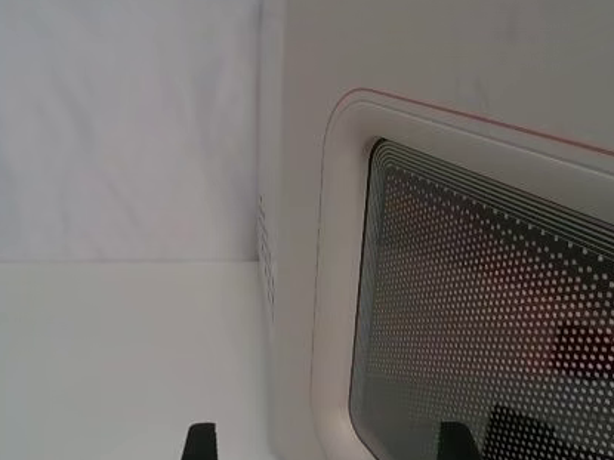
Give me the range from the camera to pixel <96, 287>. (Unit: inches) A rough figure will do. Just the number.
20
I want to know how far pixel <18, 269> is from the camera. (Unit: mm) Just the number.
529
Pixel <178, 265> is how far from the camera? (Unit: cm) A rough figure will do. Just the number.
55
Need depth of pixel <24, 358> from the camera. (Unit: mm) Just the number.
395
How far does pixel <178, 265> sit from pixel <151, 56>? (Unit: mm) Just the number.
189
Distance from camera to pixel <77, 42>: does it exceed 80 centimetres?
nope
